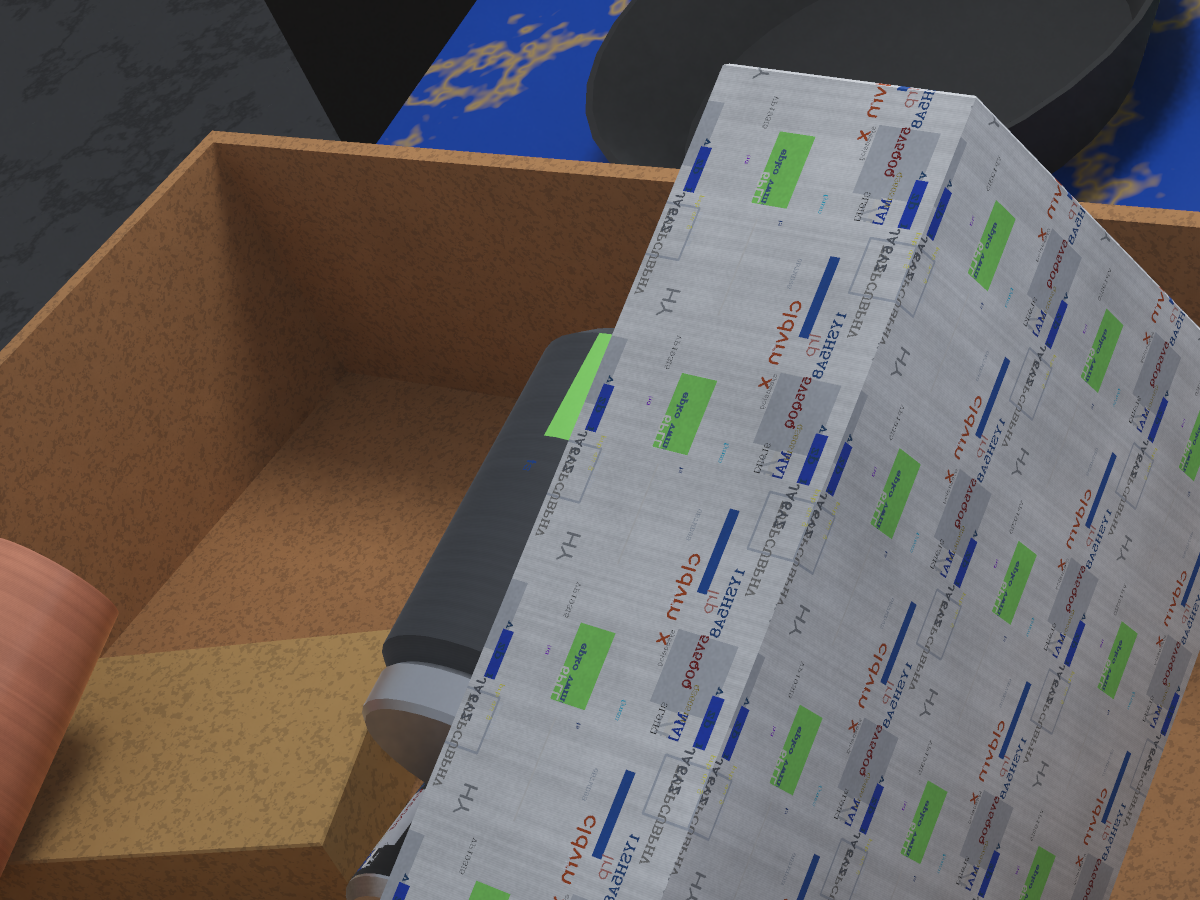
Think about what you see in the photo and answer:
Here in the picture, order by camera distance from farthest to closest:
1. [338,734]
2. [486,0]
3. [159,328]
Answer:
[486,0] > [159,328] > [338,734]

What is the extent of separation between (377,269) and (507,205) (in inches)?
3.73

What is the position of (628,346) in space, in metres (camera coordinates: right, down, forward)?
(0.006, -0.021, 0.552)

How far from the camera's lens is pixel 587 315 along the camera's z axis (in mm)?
967

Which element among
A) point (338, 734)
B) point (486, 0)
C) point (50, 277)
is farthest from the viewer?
point (50, 277)

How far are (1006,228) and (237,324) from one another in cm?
54.7

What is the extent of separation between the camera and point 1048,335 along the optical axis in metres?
0.563

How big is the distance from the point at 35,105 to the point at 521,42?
242.3 centimetres

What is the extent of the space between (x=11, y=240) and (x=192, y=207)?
7.721 feet

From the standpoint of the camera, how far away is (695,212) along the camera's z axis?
555 millimetres

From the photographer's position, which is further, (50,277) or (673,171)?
(50,277)

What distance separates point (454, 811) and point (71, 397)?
19.34 inches

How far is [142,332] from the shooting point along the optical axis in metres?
1.009

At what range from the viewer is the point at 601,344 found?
2.492 feet

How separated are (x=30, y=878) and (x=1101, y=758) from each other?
16.34 inches

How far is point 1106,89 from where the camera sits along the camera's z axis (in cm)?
99.9

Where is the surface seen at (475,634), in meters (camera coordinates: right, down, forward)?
(-0.033, 0.048, 0.720)

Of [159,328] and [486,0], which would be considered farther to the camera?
[486,0]

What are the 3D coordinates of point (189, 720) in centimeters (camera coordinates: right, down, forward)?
(-13.6, 9.0, 91.1)

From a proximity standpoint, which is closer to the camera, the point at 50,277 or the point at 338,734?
the point at 338,734

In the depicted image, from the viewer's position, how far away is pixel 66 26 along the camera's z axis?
3.692 meters

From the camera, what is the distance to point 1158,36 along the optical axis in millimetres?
1055

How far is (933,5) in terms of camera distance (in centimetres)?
112.5
